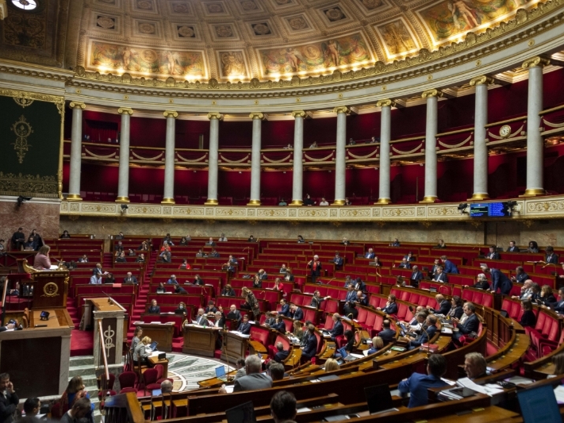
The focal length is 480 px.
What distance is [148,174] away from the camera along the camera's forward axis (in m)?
29.6

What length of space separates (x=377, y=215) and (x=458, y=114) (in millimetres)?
6664

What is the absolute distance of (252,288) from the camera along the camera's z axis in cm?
1674

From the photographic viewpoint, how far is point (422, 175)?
83.3 feet

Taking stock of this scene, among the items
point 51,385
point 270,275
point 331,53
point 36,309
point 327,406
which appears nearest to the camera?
point 327,406

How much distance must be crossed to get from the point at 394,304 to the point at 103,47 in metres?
21.8

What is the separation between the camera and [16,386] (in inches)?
287

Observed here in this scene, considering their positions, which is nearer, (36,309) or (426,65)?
(36,309)

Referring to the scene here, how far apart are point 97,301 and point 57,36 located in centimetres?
1530

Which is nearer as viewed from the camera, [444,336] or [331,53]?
[444,336]

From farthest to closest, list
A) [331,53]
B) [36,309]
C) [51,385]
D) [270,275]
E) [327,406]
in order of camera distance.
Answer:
[331,53] > [270,275] > [36,309] > [51,385] > [327,406]

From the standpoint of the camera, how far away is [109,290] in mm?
15271

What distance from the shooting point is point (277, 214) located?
83.6 feet

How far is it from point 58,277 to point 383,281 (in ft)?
33.5

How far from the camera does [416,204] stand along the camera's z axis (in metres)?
21.4

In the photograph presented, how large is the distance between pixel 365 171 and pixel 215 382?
20885 millimetres

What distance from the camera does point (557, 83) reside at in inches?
772

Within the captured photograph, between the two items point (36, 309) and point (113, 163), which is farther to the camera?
point (113, 163)

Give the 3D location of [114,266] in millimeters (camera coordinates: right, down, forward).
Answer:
(-6760, 2211, 19184)

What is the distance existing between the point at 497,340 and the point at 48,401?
26.0 feet

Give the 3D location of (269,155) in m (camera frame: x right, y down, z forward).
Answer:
(-0.72, -3.15, 27.00)

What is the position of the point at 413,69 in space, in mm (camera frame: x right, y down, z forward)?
(6067, -6543, 22000)

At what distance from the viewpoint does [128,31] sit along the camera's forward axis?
2589 centimetres
